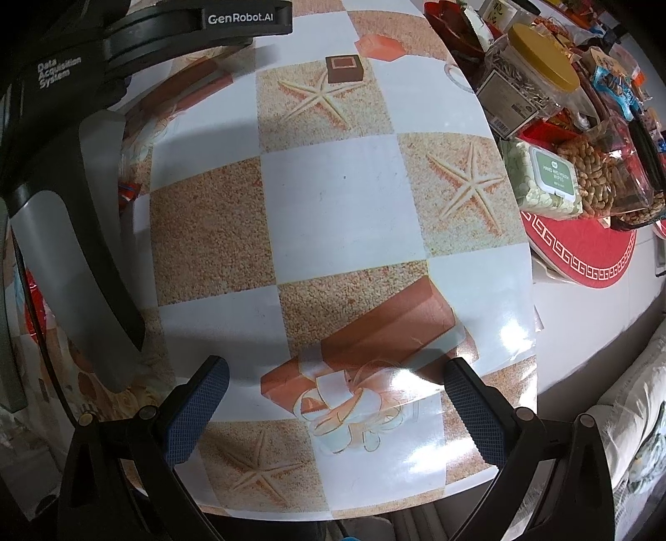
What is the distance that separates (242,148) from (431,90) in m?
0.108

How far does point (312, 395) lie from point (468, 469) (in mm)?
104

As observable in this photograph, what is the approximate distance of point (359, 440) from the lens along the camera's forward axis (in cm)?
10.3

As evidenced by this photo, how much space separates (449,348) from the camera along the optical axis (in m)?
0.102

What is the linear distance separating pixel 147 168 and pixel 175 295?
8.1 centimetres

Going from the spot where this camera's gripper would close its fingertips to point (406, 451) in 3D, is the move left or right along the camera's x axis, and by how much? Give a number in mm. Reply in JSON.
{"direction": "right", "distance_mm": 36}

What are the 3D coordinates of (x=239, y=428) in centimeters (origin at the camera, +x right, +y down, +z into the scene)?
(-4.5, 7.4, 10.5)

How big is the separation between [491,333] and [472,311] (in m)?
0.016

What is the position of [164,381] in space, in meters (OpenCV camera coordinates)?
(-0.090, 0.054, 0.108)

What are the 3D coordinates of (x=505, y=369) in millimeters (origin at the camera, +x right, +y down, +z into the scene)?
(88, 45, 101)

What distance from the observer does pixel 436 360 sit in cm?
10.3

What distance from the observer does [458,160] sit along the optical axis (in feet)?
0.342

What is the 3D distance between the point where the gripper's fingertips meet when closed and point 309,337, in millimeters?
29

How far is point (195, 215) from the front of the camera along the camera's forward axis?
0.109m

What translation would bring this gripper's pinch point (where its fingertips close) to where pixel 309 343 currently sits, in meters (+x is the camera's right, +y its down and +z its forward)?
(-0.010, -0.010, -0.024)

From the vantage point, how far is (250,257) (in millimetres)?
107

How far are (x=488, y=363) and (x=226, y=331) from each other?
0.125m

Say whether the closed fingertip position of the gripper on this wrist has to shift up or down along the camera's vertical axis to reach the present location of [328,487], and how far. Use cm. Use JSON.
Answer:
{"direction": "down", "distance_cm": 7.3}

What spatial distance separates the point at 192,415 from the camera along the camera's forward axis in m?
0.072

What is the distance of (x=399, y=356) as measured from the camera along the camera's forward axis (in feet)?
0.339

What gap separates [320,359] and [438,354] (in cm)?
5.2

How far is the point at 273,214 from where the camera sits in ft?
0.351
